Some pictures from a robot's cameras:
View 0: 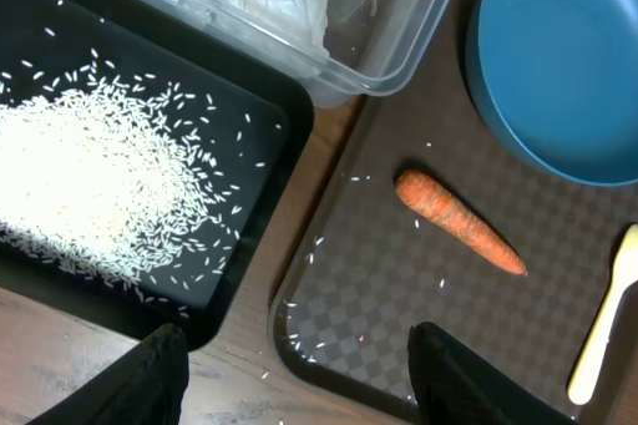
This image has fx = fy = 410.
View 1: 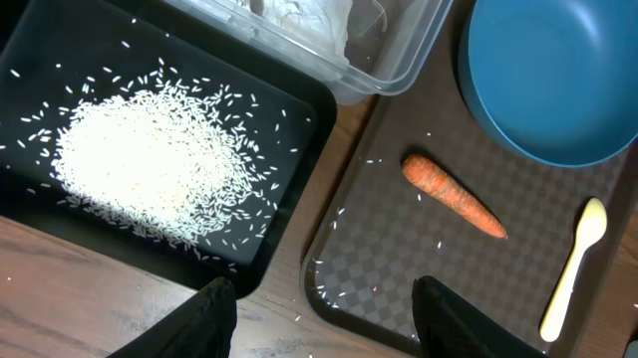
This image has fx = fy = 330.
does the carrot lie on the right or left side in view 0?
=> right
